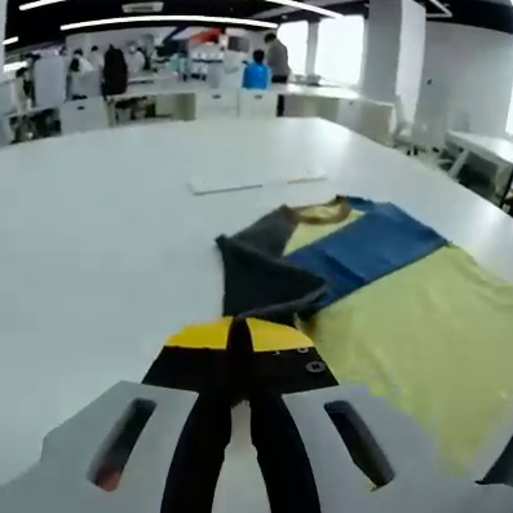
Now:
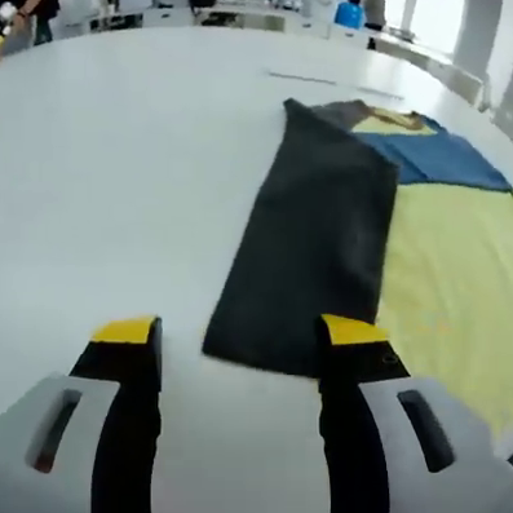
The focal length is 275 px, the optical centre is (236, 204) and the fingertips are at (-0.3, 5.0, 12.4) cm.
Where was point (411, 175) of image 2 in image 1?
[349, 283]
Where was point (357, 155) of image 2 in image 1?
[294, 289]
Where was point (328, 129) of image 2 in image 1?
[262, 265]
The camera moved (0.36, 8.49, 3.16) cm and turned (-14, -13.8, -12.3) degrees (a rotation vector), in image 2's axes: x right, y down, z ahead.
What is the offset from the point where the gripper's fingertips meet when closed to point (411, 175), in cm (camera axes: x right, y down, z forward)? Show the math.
Same point in image 1: (349, 283)
Lens distortion: too large to triangulate
Estimated depth ≈ 23.7 cm
Right of the camera ≈ 17.7 cm
Down from the camera ≈ -3.0 cm
Offset = (right, down, depth) - fingertips = (17.7, -3.0, 23.7) - (-0.3, 5.0, 12.4) = (18.0, -8.0, 11.3) cm
Would closing now pinch that exact spot? no
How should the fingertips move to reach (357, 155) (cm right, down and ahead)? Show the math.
Same point in image 1: (294, 289)
Lens distortion: too large to triangulate
Estimated depth ≈ 23.9 cm
Right of the camera ≈ 11.4 cm
Down from the camera ≈ -4.6 cm
Offset = (right, down, depth) - fingertips = (11.4, -4.6, 23.9) - (-0.3, 5.0, 12.4) = (11.7, -9.6, 11.5) cm
Would closing now pinch that exact spot? no
